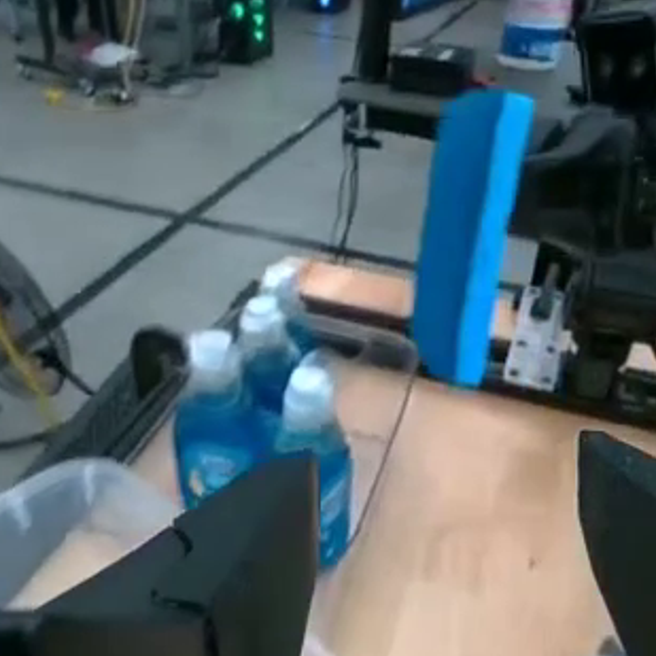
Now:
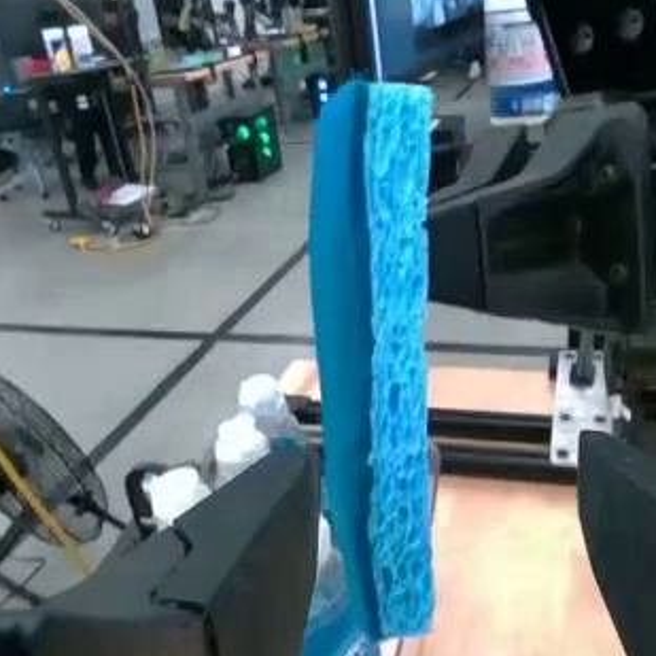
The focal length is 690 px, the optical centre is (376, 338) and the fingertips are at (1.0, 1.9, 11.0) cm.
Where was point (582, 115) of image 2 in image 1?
[599, 119]
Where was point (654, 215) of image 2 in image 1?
[631, 188]
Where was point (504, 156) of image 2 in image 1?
[547, 134]
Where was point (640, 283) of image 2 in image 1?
[615, 229]
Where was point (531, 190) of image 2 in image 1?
[563, 161]
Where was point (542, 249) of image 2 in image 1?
[562, 197]
